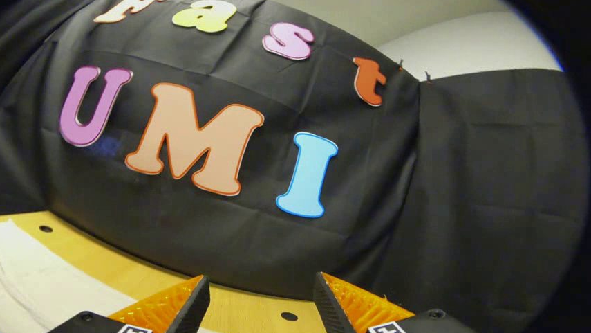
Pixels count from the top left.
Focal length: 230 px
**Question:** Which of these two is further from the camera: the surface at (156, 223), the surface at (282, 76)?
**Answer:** The surface at (282, 76).

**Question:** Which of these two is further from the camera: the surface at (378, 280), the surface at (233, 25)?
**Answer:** The surface at (378, 280).

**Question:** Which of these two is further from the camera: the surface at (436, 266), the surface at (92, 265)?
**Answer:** The surface at (436, 266).

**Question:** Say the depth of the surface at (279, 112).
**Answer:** Approx. 691 millimeters.

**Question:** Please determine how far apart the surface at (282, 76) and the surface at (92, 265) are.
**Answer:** Approx. 873 millimeters.

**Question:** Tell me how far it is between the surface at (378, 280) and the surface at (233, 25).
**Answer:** Approx. 1317 millimeters.

